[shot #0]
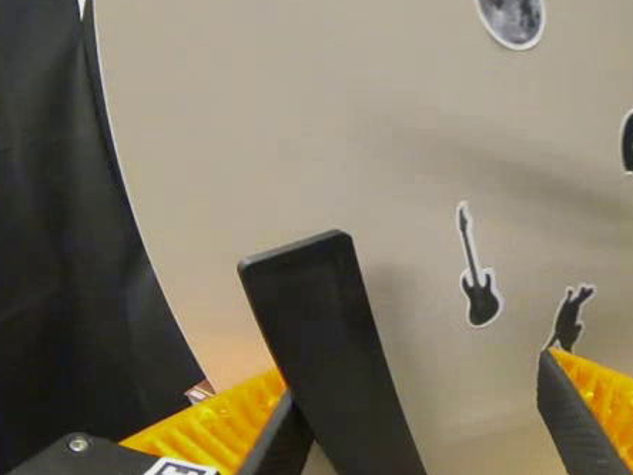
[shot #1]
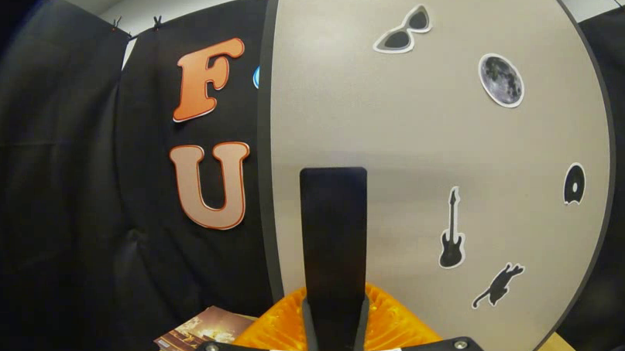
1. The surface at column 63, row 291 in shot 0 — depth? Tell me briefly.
Maybe 1.045 m.
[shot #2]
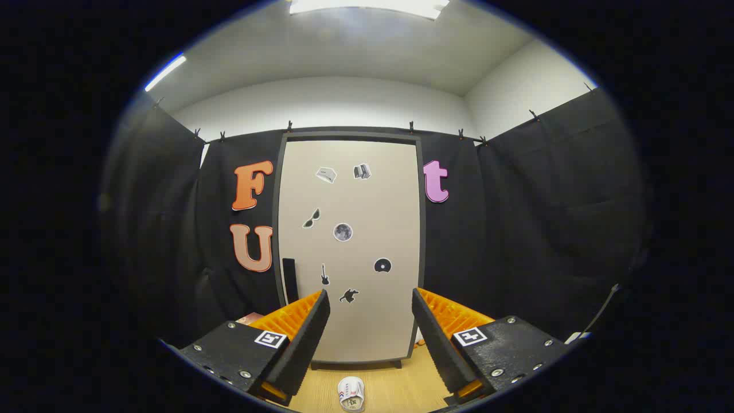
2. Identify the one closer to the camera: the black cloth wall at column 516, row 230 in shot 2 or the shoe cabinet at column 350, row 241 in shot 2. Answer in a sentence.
The shoe cabinet is in front.
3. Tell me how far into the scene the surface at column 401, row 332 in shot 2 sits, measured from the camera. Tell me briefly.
Maybe 0.423 m.
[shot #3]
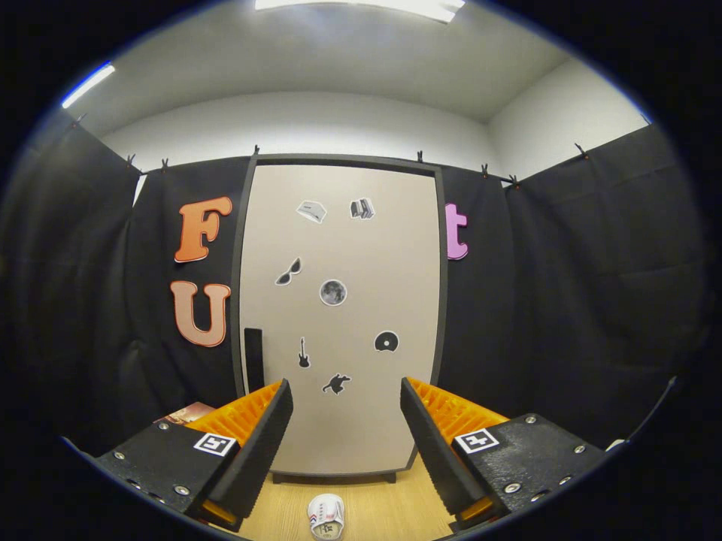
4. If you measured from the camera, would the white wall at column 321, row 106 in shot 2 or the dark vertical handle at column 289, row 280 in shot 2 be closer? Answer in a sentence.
The dark vertical handle is in front.
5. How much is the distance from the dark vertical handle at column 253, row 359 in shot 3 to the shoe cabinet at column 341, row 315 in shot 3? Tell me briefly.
0.168 m or so.
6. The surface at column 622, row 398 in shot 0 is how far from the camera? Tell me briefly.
About 0.102 m.
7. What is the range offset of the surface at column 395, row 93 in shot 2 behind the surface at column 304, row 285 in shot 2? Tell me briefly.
About 1.052 m.
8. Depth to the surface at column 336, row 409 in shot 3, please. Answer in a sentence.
The surface at column 336, row 409 in shot 3 sits about 0.377 m away.
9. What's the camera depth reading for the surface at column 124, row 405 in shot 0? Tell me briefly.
Close to 1.114 m.
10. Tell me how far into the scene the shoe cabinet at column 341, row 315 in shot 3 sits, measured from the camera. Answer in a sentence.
The depth is 0.396 m.
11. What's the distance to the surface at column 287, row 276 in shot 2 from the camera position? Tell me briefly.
Depth: 0.384 m.
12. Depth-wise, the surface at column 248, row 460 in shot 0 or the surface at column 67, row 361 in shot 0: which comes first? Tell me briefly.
The surface at column 248, row 460 in shot 0.
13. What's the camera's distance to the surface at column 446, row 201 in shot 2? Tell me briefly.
Approximately 1.102 m.
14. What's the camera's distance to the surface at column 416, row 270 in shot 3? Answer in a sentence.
It's about 0.422 m away.
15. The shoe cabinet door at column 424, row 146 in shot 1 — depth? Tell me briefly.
0.146 m from the camera.
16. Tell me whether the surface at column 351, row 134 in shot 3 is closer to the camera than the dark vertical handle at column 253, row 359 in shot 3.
No.
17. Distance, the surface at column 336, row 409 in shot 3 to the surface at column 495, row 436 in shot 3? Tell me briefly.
Estimated: 0.393 m.
